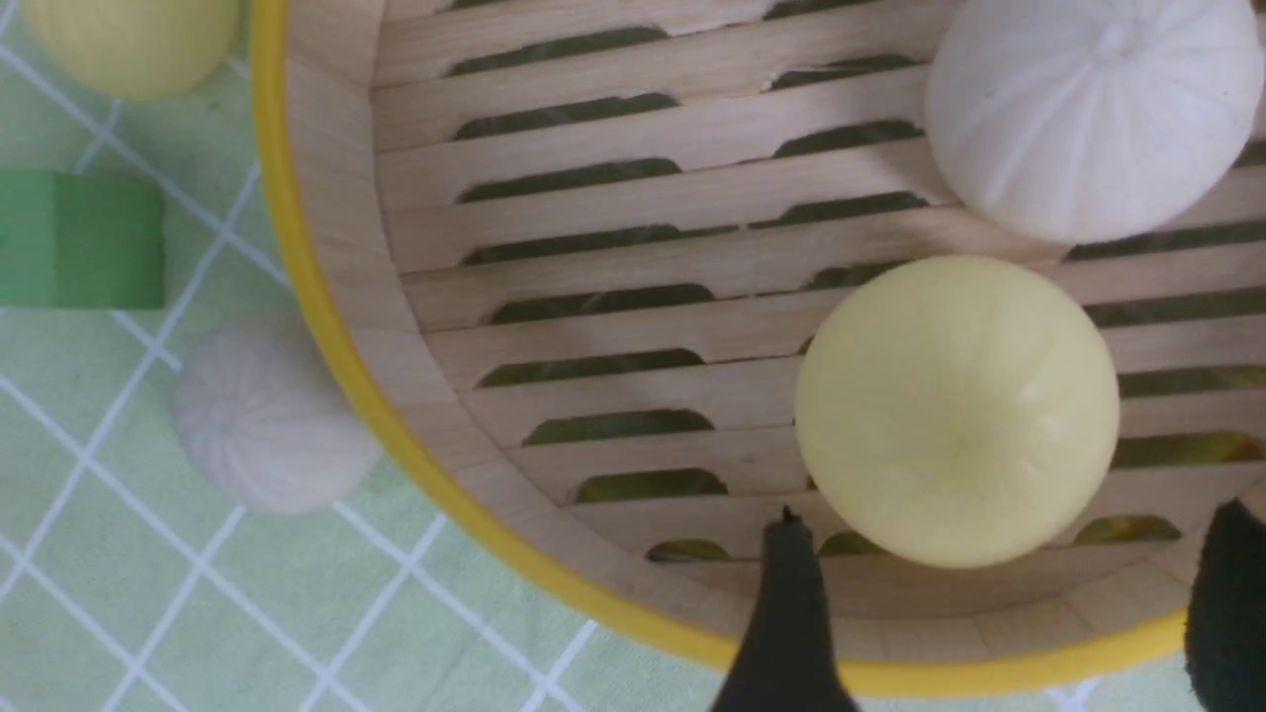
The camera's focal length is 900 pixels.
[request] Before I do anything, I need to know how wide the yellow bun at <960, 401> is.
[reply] About 53 mm.
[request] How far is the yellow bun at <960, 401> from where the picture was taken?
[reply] About 145 mm.
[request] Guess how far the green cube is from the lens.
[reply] About 231 mm.
